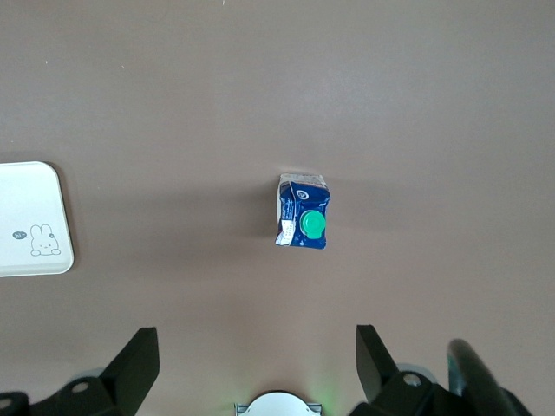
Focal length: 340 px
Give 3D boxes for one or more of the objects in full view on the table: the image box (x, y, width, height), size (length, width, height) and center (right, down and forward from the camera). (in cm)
blue milk carton: [276, 173, 54, 77], [8.0, 6.6, 20.2], [3.4, -0.9, 52.0] cm

